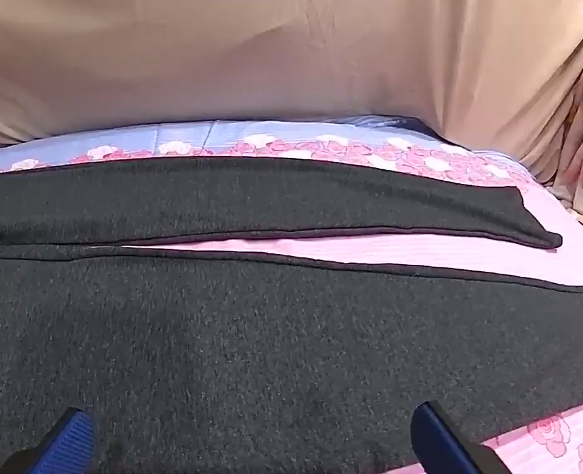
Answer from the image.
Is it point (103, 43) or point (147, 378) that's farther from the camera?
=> point (103, 43)
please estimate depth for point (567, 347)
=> approx. 206 millimetres
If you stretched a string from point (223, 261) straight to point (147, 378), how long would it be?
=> approx. 96 millimetres
